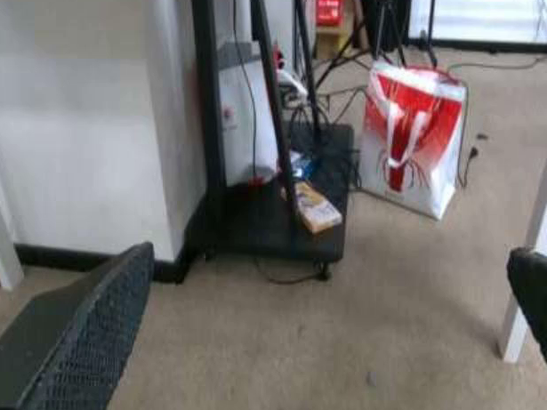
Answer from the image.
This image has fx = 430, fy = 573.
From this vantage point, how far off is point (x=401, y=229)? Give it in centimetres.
128.1

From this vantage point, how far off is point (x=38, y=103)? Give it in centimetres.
100.7

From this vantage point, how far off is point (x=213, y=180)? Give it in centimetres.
113.2

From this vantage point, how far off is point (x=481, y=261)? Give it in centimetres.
115.2

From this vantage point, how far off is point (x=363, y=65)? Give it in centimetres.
248.3

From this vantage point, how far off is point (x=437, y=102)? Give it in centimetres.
121.7

